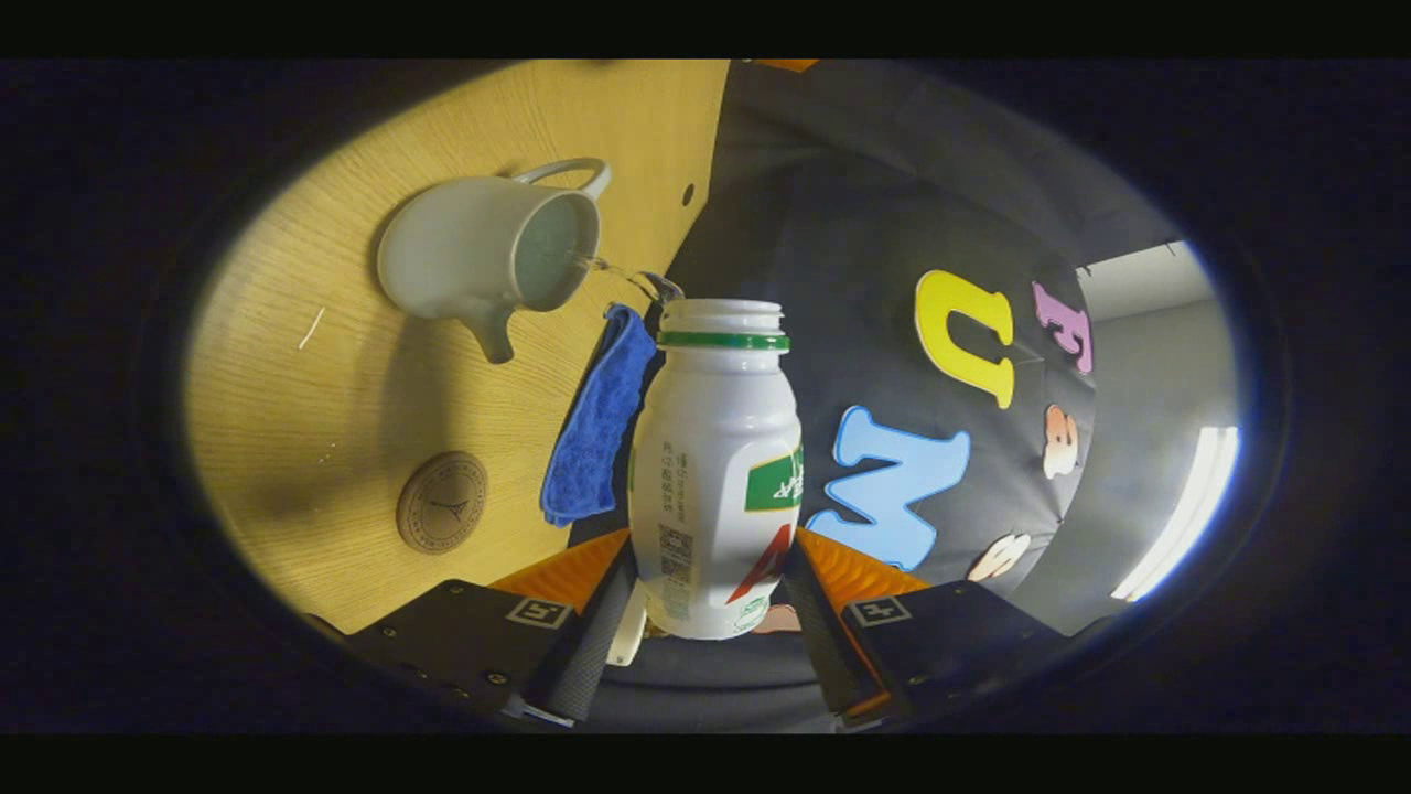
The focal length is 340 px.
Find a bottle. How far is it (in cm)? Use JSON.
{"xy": [718, 439], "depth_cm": 9.0}
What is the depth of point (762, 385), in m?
0.094
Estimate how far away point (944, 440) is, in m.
0.459
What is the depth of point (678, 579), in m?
0.108
